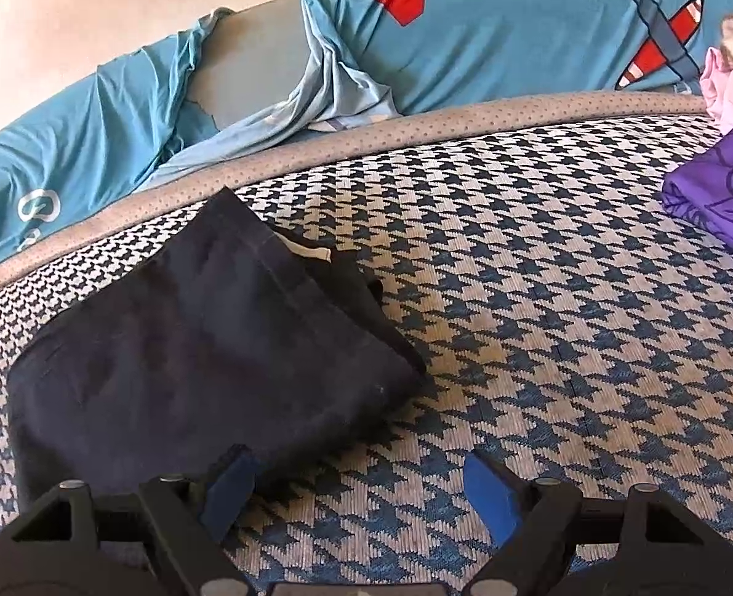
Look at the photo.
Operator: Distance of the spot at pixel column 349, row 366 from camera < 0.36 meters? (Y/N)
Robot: Y
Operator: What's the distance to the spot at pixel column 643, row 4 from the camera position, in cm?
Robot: 36 centimeters
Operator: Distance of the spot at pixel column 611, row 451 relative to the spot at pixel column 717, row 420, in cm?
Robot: 6 centimeters
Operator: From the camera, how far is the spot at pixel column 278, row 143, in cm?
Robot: 43 centimeters
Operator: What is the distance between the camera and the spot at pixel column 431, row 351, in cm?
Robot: 24 centimeters
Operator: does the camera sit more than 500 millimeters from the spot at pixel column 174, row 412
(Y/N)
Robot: N
